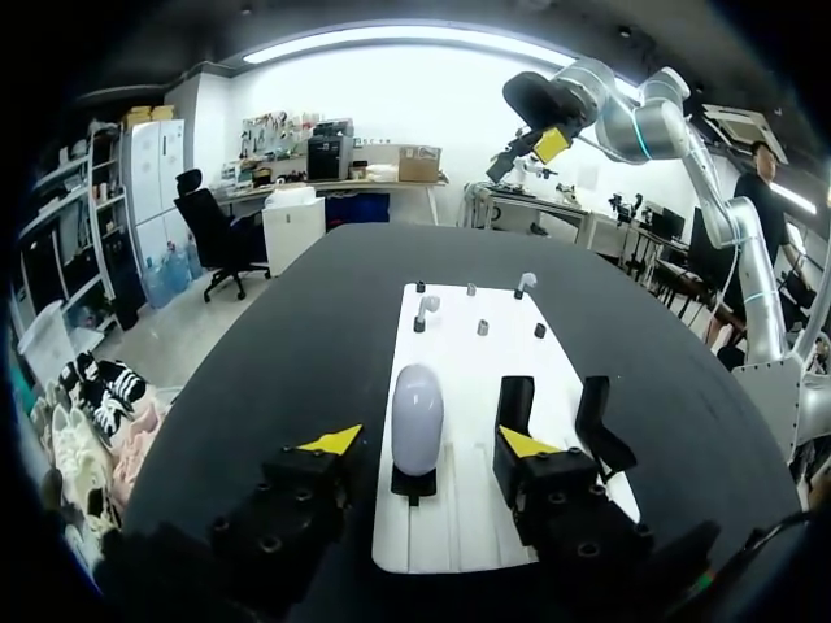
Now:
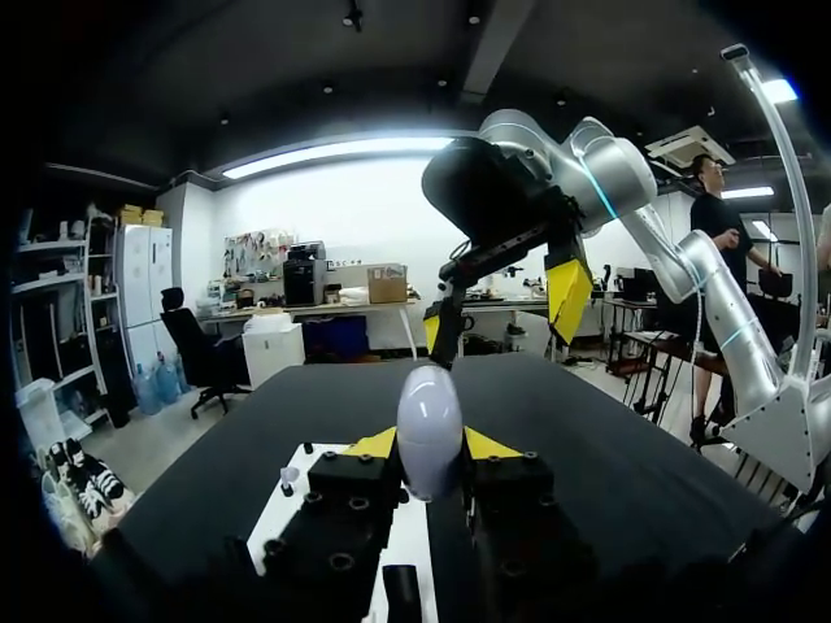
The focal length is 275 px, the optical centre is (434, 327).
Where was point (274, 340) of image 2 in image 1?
[296, 214]
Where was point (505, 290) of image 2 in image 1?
[537, 189]
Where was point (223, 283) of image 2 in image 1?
[239, 164]
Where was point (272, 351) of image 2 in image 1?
[293, 224]
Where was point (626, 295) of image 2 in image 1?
[652, 228]
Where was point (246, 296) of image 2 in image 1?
[263, 175]
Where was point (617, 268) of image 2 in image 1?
[647, 200]
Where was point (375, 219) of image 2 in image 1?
[410, 102]
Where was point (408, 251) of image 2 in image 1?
[441, 135]
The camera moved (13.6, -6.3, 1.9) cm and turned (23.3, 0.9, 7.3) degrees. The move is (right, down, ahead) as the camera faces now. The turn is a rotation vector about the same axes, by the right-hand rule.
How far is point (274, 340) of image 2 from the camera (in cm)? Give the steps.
In image 1: (296, 214)
Lens distortion: too large to triangulate
Depth by eye ≈ 187.8 cm
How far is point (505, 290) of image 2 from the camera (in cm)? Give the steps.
In image 1: (537, 189)
Lens distortion: too large to triangulate
Depth by eye ≈ 270.1 cm
